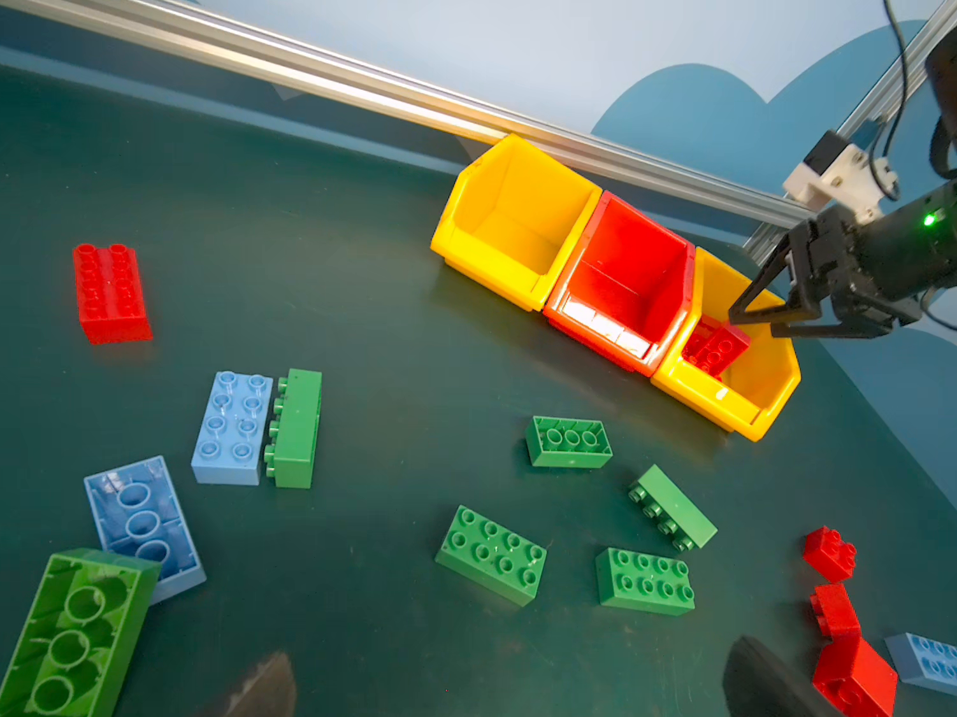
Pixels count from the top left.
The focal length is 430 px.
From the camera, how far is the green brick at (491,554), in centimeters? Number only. 26.2
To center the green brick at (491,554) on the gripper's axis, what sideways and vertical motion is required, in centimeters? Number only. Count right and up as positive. (-0.3, -9.9)
